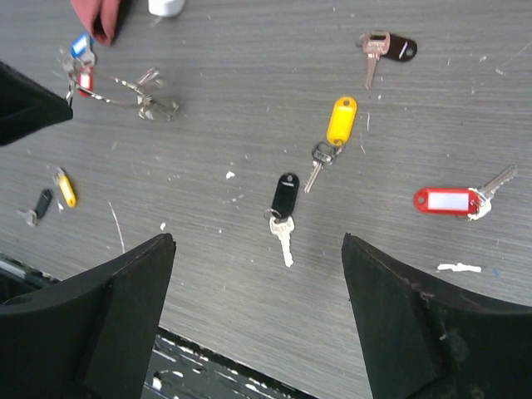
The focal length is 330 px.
If motion from the yellow-tagged key located at column 344, row 111's position to the red-tagged key located at column 444, row 201's position continued one more equal step, would it end up to the right or left of the red-tagged key located at column 444, row 201? Answer: right
Going sideways from the right border of the picture to the yellow-tagged key located at column 344, row 111, would the path cross the red-tagged key located at column 444, row 201's horizontal position? Answer: yes
